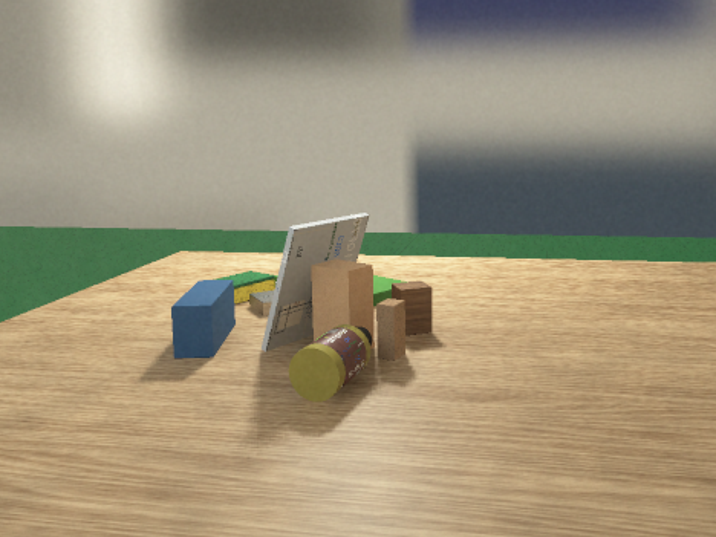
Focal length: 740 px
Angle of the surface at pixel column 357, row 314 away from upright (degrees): 0°
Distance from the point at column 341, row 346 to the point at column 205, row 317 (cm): 21 cm
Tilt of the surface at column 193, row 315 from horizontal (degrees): 90°
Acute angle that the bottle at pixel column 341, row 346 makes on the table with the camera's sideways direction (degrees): 67°
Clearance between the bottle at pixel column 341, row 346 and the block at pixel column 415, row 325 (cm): 10 cm
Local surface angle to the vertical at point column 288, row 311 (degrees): 20°
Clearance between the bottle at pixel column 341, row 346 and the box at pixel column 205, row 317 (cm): 15 cm
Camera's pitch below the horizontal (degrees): 12°
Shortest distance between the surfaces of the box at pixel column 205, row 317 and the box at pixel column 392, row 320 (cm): 19 cm
